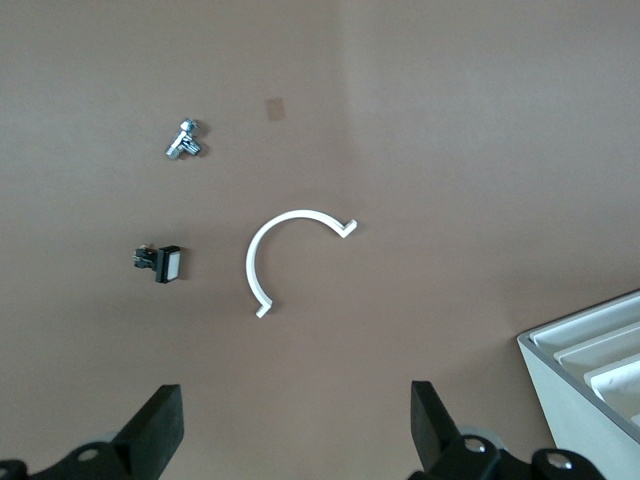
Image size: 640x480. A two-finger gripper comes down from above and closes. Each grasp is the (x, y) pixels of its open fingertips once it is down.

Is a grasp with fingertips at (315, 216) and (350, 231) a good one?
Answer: No

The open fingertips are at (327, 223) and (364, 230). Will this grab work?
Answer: No

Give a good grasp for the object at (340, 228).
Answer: [[333, 238], [336, 213]]

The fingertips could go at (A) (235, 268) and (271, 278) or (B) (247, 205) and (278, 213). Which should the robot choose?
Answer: A

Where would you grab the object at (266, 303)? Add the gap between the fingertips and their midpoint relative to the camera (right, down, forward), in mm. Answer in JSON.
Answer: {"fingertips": [[240, 256], [262, 262]], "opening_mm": 33, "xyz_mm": [-105, 22, 569]}

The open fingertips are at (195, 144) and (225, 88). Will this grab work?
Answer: No

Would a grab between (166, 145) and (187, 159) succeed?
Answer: Yes

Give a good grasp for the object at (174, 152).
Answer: [[172, 132], [207, 155]]

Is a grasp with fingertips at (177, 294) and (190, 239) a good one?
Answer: No

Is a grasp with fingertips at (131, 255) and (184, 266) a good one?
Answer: Yes

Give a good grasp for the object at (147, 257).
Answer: [[158, 288], [169, 233]]

